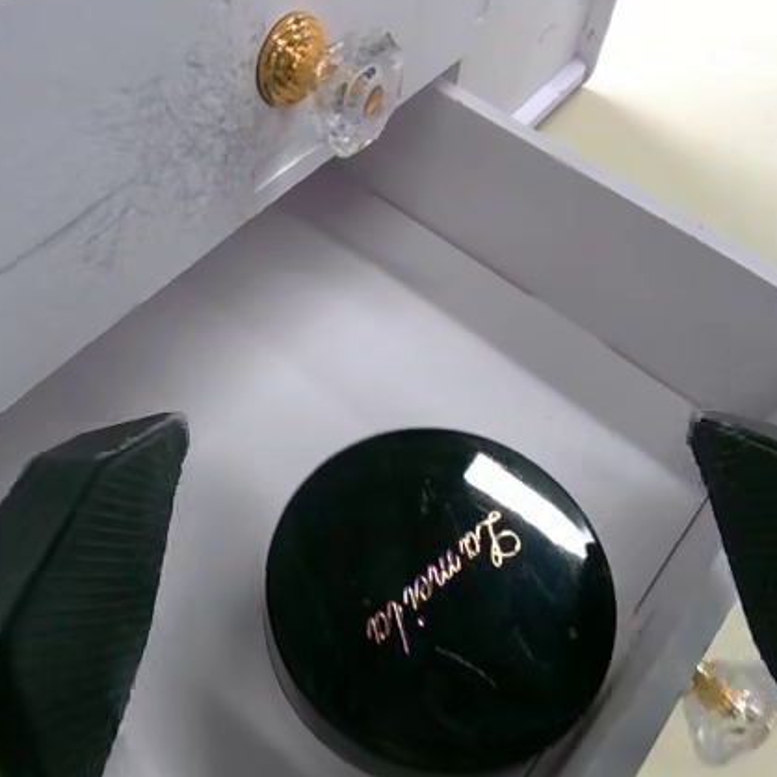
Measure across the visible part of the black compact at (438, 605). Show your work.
Real size ≈ 4.1 cm
Edge pixels: (270, 624), (612, 586)
Size in the image = √((612 - 270)² + (624 - 586)²) = 344 px
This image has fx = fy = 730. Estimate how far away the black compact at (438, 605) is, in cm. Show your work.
Distance = focal length × real size / size in the image = 730 × 4.1 / 344 = 8.7 cm
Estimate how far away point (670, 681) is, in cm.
9.5
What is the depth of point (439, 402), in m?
0.168
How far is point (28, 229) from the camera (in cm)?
8.5
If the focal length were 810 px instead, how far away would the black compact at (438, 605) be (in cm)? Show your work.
Distance = focal length × real size / size in the image = 810 × 4.1 / 344 = 9.7 cm
